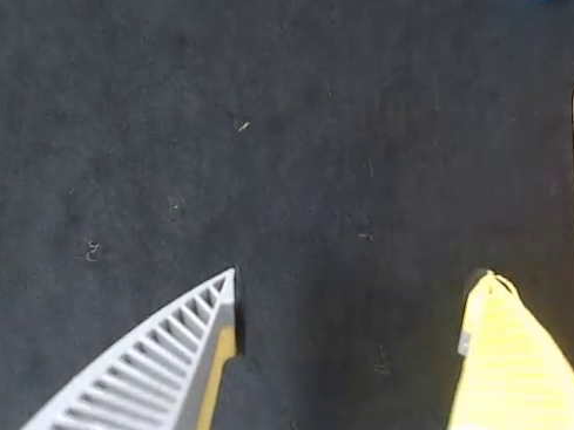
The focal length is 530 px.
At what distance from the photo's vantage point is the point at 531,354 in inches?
3.97

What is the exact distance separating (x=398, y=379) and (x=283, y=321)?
0.035 meters

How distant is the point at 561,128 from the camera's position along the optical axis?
0.522ft

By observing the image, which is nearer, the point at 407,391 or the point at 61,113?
the point at 407,391

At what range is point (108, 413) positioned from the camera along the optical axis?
0.084 m

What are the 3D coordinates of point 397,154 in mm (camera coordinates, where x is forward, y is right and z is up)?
(164, 34, 19)

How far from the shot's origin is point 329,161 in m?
0.166

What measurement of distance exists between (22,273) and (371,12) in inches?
5.62

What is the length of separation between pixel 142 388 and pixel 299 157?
0.315 ft

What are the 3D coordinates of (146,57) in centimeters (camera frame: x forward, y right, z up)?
(18.3, -4.9, 5.5)

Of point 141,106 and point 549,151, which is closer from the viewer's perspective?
point 549,151

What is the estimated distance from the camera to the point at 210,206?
0.169 metres

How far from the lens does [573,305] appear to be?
0.487 feet

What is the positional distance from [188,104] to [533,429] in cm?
13.6

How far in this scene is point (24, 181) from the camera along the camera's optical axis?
0.180 m

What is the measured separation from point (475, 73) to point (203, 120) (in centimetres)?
8.7

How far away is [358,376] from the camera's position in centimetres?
15.2

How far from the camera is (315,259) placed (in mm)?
160

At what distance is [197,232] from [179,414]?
87 millimetres

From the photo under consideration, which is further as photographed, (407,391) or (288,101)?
(288,101)

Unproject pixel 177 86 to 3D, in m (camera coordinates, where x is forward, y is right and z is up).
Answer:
(0.179, -0.037, 0.044)
